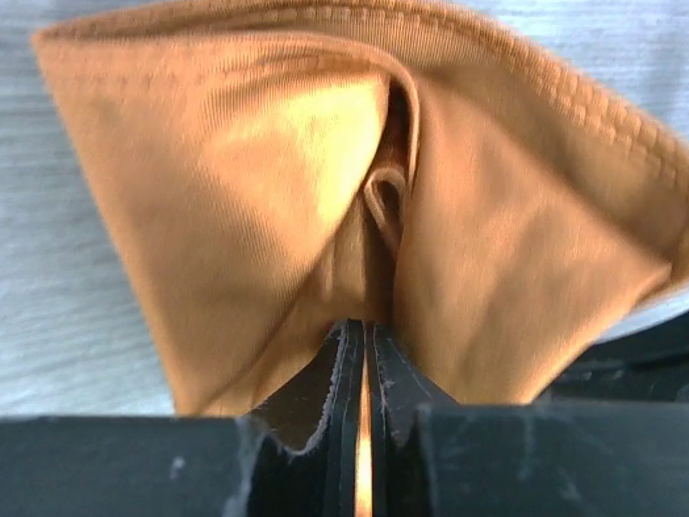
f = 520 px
How much distance separates the camera from the spot at pixel (x=276, y=176)?
A. 0.06 meters B. 0.11 meters
Answer: B
Next, the distance between the spot at pixel (x=400, y=251) and the spot at pixel (x=1, y=405).
A. 0.16 meters B. 0.10 meters
Answer: B
Find the distance between the spot at pixel (x=276, y=176) and the spot at pixel (x=65, y=291).
A. 0.02 meters B. 0.09 meters C. 0.03 meters D. 0.05 meters
Answer: D
How far is the spot at pixel (x=488, y=137) located from the spot at pixel (x=530, y=305)?
A. 0.04 meters B. 0.16 meters C. 0.08 meters
Answer: A
What's the camera depth reading for the spot at pixel (x=400, y=251)?
A. 0.09 meters B. 0.13 meters
Answer: B
Tell me how far into the scene the spot at pixel (x=548, y=255) sits, measured from the camera.
A. 0.07 meters B. 0.04 meters C. 0.02 meters D. 0.11 meters
Answer: D
Depth of the spot at pixel (x=530, y=305) from the viewer?
A. 0.07 meters B. 0.11 meters
Answer: B
